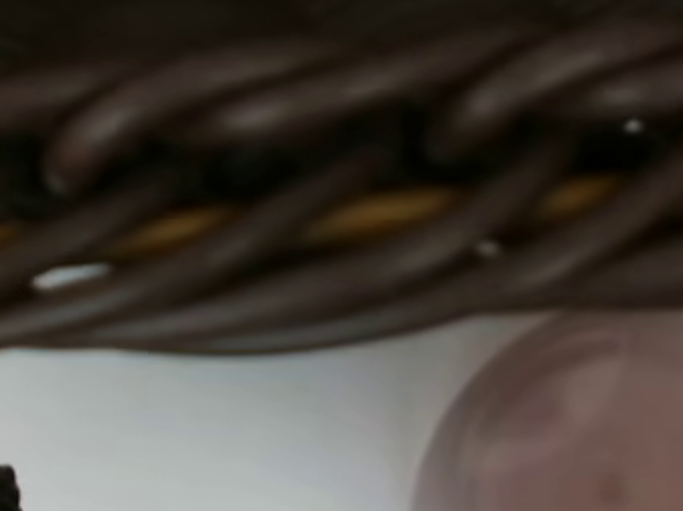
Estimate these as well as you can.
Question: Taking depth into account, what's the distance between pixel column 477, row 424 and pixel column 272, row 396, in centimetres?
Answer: 2.7 cm

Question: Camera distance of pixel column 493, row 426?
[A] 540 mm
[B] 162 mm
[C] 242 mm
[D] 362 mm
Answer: [B] 162 mm

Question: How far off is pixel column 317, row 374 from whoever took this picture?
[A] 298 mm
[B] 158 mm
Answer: [B] 158 mm

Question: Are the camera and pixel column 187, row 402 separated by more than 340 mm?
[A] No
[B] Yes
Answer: [A] No

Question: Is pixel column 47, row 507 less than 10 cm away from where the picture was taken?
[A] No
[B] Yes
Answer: [A] No

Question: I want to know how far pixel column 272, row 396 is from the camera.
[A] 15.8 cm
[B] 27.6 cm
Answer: [A] 15.8 cm

